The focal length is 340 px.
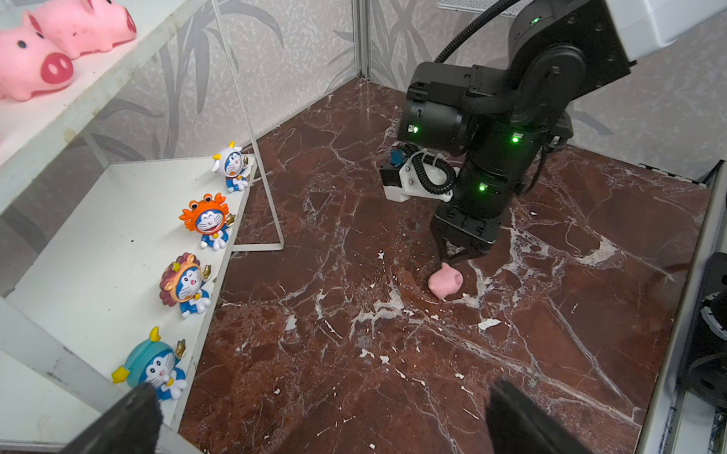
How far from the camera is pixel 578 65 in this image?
9.45 inches

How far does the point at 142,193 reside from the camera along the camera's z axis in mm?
358

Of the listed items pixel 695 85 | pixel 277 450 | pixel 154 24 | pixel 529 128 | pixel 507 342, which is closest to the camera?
pixel 154 24

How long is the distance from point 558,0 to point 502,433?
10.95 inches

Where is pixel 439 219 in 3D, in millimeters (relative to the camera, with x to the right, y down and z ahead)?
(79, -8, 375)

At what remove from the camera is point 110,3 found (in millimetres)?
171

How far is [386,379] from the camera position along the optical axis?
39.3cm

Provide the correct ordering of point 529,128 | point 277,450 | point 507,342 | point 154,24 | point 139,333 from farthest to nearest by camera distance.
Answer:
point 507,342
point 277,450
point 529,128
point 139,333
point 154,24

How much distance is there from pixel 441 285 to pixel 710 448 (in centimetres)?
26.4

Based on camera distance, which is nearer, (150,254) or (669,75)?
(150,254)

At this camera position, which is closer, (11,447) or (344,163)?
(11,447)

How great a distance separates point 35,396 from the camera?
8.72 inches

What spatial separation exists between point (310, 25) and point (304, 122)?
0.717ft

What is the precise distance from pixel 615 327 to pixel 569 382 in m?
0.093

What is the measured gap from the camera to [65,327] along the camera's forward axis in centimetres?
25.5

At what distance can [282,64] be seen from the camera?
739 millimetres

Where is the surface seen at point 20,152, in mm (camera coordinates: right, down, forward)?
(-132, -27, 113)

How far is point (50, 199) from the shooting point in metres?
0.490

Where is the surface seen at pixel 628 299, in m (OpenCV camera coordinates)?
(0.316, 0.080, 0.456)

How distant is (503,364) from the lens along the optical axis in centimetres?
40.5

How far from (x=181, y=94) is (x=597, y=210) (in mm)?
721

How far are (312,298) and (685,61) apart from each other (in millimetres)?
655
